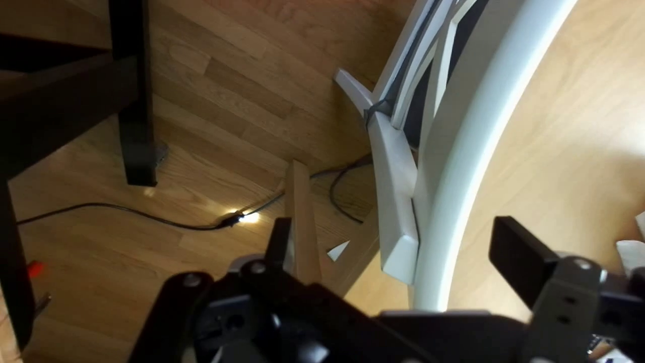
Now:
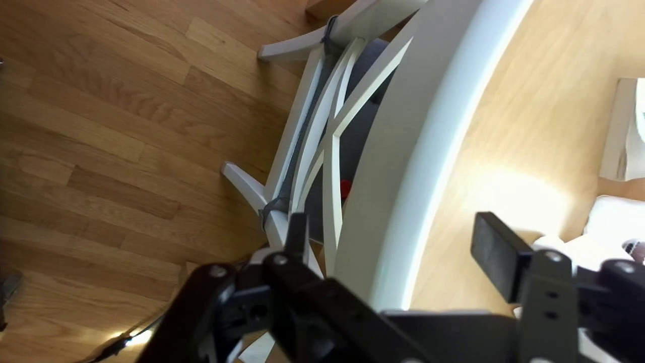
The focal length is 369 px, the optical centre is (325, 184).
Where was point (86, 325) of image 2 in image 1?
[211, 198]
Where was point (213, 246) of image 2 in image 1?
[318, 149]
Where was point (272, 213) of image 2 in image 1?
[376, 113]
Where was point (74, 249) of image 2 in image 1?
[206, 132]
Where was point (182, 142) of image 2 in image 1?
[301, 44]
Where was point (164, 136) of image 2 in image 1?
[285, 36]
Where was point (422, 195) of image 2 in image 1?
[527, 43]
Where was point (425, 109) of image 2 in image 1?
out of view
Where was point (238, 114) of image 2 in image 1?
[357, 19]
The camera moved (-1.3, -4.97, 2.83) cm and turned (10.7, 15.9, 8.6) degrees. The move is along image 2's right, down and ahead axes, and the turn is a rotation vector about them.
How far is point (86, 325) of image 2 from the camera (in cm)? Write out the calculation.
Same point in image 1: (211, 198)
Lens distortion: small
Corrected for the turn = (211, 198) rotated by (-10.7, -15.9, -8.6) degrees = (89, 304)
Shift in y = 304 - 325 = -21 px
Pixels from centre = 304 - 184 = 120 px
Depth = (focal length * move down - pixels from centre * move ahead) / shift = (369 * (-4.97) - 120 * 2.83) / (-21) = (-1833.93 - 339.6) / (-21) = -2173.53 / (-21) = 103.5 cm
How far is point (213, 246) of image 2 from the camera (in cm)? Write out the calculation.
Same point in image 1: (318, 149)
Lens distortion: small
Corrected for the turn = (318, 149) rotated by (-10.7, -15.9, -8.6) degrees = (212, 228)
Shift in y = 228 - 246 = -18 px
Pixels from centre = 228 - 184 = 44 px
Depth = (focal length * move down - pixels from centre * move ahead) / shift = (369 * (-4.97) - 44 * 2.83) / (-18) = (-1833.93 - 124.52) / (-18) = -1958.45 / (-18) = 108.8 cm
